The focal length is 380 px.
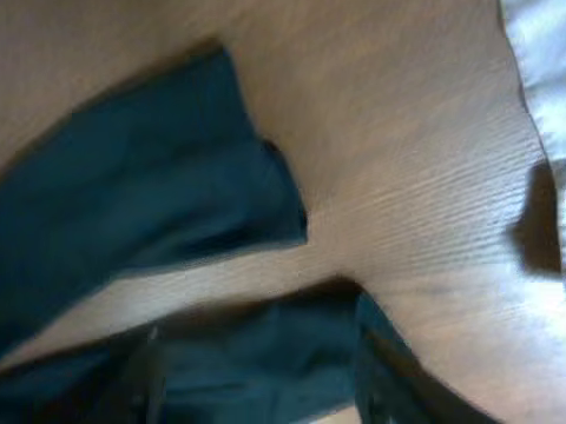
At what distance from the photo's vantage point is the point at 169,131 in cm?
20.9

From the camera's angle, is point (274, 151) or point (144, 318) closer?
point (274, 151)

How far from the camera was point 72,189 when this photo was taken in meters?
0.24

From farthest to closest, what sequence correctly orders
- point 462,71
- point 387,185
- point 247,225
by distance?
point 247,225
point 387,185
point 462,71

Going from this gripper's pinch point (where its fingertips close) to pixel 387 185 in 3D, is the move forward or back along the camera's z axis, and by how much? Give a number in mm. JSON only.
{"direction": "forward", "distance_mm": 106}

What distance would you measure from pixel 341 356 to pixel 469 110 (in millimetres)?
158

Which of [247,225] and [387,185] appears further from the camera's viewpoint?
[247,225]

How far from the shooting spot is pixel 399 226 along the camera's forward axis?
0.684 ft

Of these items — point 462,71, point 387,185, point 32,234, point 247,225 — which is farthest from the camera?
point 32,234

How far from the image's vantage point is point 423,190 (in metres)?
0.20

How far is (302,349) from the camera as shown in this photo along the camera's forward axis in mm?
245

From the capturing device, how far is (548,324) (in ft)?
0.71

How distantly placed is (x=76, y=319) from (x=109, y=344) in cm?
3.2

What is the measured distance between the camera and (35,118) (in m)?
0.22

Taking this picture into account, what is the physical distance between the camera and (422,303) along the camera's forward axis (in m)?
0.23

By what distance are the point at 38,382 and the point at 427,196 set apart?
355 millimetres

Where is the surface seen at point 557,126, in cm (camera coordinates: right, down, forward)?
(11.9, -3.7, 17.3)

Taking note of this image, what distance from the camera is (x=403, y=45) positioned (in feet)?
0.57

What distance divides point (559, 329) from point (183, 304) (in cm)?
22.2

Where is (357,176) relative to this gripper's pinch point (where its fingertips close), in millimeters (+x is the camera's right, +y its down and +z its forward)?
(45, -53, 107)

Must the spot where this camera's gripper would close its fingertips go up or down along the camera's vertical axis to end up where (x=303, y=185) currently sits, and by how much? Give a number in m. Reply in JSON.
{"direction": "up", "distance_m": 0.049}

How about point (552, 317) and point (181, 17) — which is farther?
point (552, 317)

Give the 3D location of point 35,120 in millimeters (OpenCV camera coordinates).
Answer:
(-152, -56, 224)

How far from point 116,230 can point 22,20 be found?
0.13 metres

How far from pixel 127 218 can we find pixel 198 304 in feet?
0.24

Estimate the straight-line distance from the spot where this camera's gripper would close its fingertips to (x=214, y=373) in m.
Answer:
0.20

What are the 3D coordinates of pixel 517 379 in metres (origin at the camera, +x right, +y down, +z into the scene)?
(0.138, 0.099, 0.234)
